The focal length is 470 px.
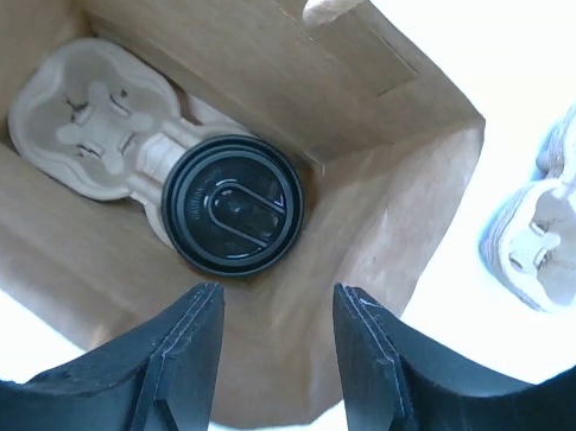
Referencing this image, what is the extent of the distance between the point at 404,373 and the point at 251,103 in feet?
0.888

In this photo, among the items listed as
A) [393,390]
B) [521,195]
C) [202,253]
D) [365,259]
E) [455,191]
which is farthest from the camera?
[521,195]

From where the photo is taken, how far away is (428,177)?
0.556 ft

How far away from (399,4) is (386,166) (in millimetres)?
290

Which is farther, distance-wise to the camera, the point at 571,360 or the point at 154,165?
the point at 571,360

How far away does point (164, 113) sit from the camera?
1.249 ft

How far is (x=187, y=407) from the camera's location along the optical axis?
87mm

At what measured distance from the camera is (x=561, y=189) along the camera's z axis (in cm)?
40.7

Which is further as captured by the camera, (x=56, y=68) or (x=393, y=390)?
(x=56, y=68)

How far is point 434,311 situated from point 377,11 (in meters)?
0.346

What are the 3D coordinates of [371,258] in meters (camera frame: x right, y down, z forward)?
(0.031, 0.016, 0.173)

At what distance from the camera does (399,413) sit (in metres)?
0.063

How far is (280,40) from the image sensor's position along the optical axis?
0.688 ft

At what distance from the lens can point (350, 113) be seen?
233 millimetres

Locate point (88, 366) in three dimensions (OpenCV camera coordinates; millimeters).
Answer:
(-31, 24, 73)

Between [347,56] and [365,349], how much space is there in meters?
0.136

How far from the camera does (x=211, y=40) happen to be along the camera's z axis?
25.7cm
